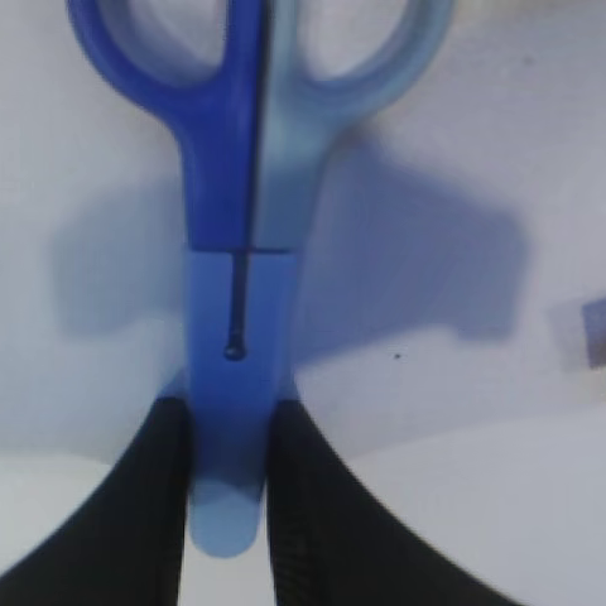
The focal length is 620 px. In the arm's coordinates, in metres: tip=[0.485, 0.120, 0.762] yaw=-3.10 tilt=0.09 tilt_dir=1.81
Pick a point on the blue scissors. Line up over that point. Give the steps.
Blue scissors: pixel (240, 164)
Going straight down, the gripper lands at: (228, 445)
Offset right in the image ≈ 0.001 m
Offset up in the image ≈ 0.057 m
Image right, in the arm's axes = (cos(yaw), sin(yaw)) = (cos(-3.10), sin(-3.10)) = (-0.999, -0.042)
Image up, in the arm's axes = (-sin(yaw), cos(yaw)) = (0.042, -0.999)
Move = offset right × image right + offset up × image up = 0.001 × (-0.999, -0.042) + 0.057 × (0.042, -0.999) = (0.001, -0.057) m
Target = tip + move = (0.485, 0.120) + (0.001, -0.057) = (0.486, 0.063) m
Length of the move = √(0.001² + (-0.057)²) = 0.057 m
Lined up already (within 0.02 m)? 0.057 ≥ 0.02, so no
